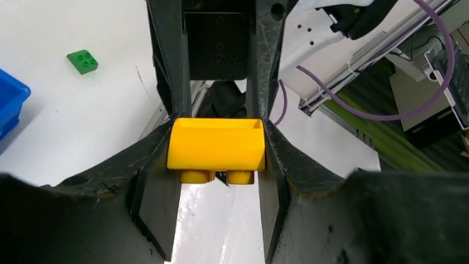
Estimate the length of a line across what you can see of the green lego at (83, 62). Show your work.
Physical span ≈ 4.6 cm
Edges: (75, 52), (91, 71)
Span in the image = sqrt((91 - 75)^2 + (71 - 52)^2) = 25 px
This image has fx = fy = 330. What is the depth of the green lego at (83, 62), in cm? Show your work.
Depth = focal length * physical span / span in the image = 330 * 4.6 / 25 = 60.7 cm
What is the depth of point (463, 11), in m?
3.589
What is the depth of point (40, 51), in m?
0.576
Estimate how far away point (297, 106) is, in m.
0.941
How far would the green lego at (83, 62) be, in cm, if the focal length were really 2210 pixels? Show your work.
Depth = focal length * physical span / span in the image = 2210 * 4.6 / 25 = 406.6 cm
